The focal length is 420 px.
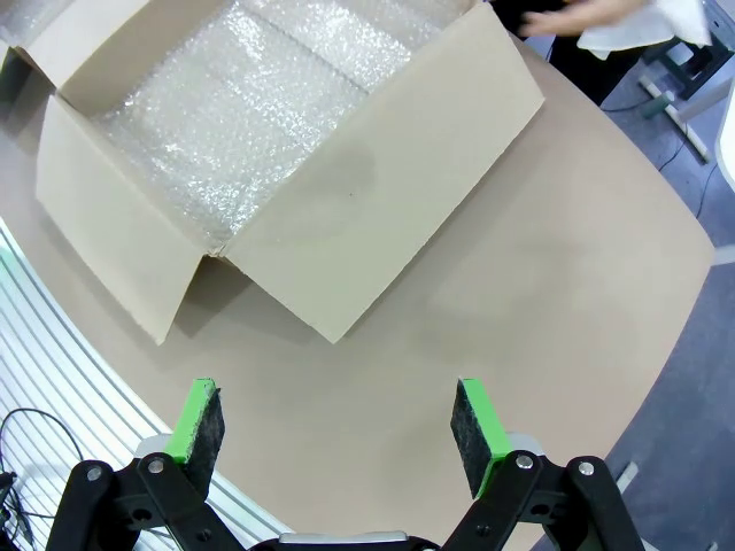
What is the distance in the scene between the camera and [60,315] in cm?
37.3

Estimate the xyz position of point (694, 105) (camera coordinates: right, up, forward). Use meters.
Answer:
(1.307, 0.715, 1.189)

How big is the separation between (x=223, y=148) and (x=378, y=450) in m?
0.34

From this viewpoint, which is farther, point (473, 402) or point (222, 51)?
point (222, 51)

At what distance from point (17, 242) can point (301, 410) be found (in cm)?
39.9

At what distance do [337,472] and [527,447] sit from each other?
32.0 cm

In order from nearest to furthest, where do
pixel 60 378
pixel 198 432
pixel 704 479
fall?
pixel 198 432 < pixel 60 378 < pixel 704 479

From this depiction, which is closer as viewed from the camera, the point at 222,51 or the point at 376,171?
the point at 376,171

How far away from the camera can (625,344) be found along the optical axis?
0.41 meters

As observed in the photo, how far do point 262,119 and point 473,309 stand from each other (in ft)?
0.94

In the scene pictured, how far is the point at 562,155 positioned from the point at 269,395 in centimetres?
40.5

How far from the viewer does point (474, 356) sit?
396 millimetres

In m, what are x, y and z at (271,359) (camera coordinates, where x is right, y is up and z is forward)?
(-0.091, -0.073, 0.385)

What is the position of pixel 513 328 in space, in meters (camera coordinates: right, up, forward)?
(0.147, -0.046, 0.401)

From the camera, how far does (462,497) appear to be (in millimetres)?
383

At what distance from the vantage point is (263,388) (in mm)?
383

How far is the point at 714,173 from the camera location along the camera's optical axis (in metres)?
1.36

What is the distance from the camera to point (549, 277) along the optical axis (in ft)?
1.34

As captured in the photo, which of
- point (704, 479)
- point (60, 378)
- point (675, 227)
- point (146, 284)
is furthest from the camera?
point (704, 479)

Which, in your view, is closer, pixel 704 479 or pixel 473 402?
pixel 473 402

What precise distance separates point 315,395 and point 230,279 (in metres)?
0.14

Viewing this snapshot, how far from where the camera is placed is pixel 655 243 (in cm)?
42.3

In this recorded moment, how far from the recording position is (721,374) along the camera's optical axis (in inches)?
46.90
